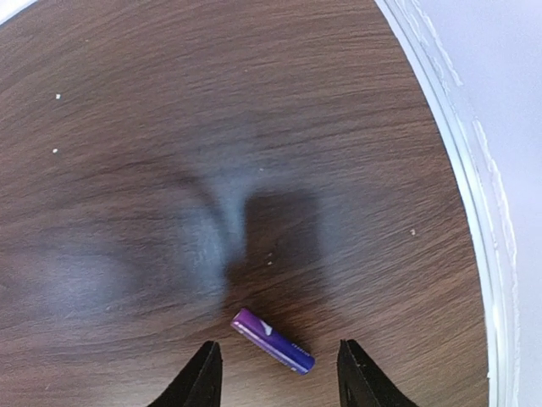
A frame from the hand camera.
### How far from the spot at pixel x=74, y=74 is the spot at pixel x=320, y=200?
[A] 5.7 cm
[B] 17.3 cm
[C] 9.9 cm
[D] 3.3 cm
[B]

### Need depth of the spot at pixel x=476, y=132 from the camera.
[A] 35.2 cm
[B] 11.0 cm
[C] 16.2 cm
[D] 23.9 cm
[C]

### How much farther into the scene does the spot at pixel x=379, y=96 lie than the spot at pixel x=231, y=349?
2.2 cm

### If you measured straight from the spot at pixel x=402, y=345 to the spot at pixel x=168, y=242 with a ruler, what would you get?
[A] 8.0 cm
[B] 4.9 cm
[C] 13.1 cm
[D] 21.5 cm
[C]

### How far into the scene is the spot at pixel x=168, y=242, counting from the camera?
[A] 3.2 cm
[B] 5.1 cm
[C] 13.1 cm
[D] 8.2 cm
[C]

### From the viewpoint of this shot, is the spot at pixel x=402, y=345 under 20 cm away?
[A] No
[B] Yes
[B]

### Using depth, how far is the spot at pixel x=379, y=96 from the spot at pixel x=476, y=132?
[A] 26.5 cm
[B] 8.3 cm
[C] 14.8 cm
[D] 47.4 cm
[B]

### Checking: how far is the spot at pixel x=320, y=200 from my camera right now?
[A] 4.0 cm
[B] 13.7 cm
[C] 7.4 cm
[B]

